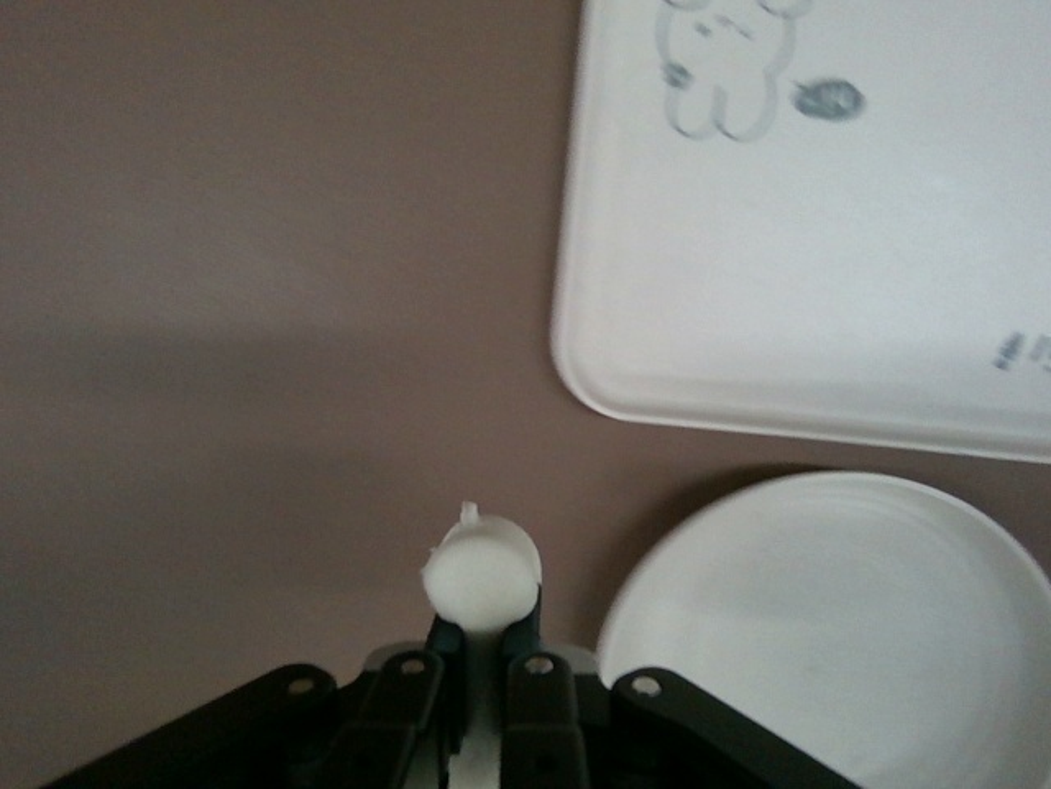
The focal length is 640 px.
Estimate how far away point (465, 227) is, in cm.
27.3
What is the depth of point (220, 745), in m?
0.096
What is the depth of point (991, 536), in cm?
26.0
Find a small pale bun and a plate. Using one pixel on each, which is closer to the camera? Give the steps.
Small pale bun: at (480, 567), depth ≈ 13.1 cm
Plate: at (821, 632), depth ≈ 28.4 cm
Comparison: 13.1 < 28.4
Closer: small pale bun
